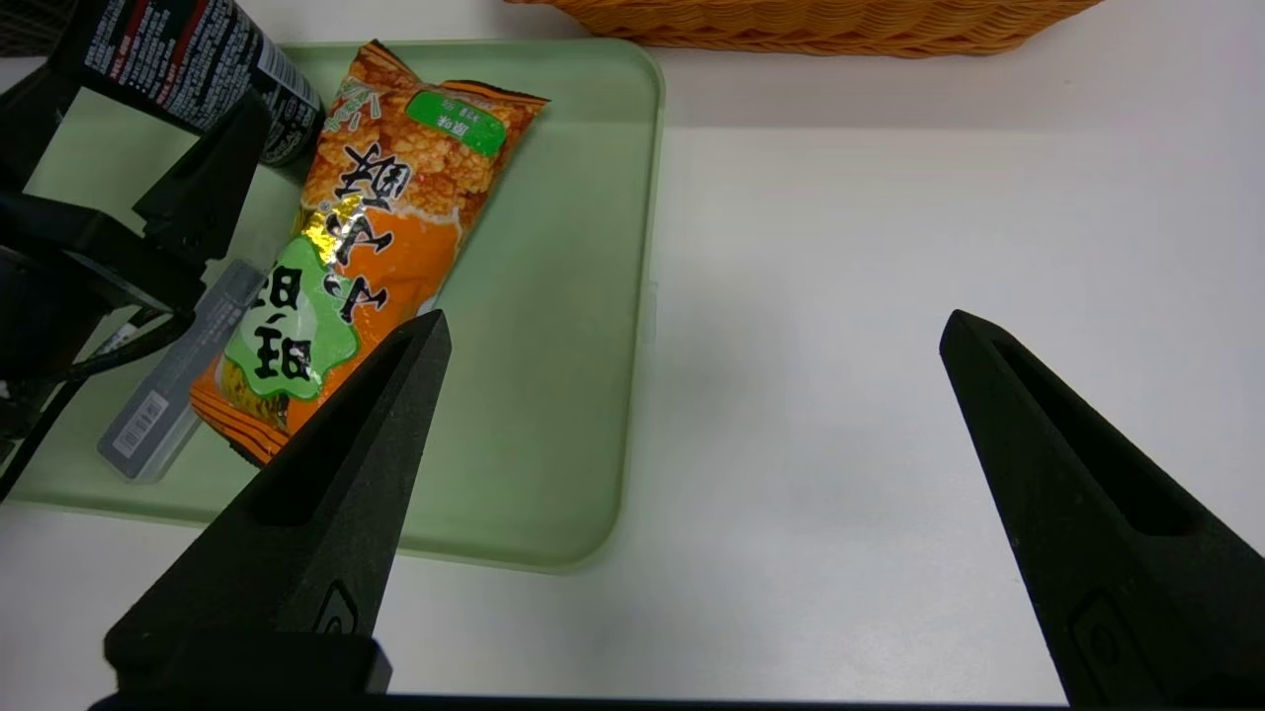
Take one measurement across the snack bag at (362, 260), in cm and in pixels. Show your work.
Actual span ~ 6.6 cm
Edge pixels: (300, 226), (435, 301)
Apparent span = sqrt((435 - 300)**2 + (301 - 226)**2) = 154 px
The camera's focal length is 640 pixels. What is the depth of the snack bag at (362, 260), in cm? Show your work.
Distance = focal length * actual span / apparent span = 640 * 6.6 / 154 = 27.4 cm
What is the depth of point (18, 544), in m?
0.340
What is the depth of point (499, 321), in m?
0.323
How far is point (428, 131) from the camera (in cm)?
28.6
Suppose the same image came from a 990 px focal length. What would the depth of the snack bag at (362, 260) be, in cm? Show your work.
Distance = focal length * actual span / apparent span = 990 * 6.6 / 154 = 42.4 cm
